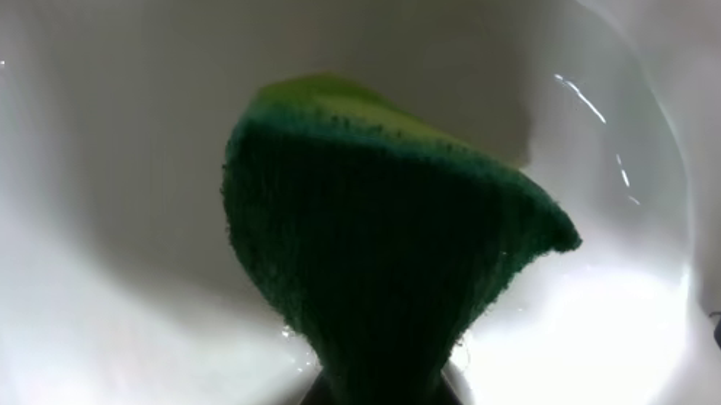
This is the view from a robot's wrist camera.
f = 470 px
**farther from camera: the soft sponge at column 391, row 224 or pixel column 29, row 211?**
Pixel column 29, row 211.

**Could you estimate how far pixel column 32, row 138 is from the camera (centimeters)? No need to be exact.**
Approximately 9 centimeters.

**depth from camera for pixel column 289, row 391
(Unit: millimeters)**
Approximately 109 millimeters.

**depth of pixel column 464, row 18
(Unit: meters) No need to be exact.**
Approximately 0.08 meters.

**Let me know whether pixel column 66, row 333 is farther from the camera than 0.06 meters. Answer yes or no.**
Yes.

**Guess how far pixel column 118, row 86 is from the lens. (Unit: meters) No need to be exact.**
Approximately 0.09 meters.

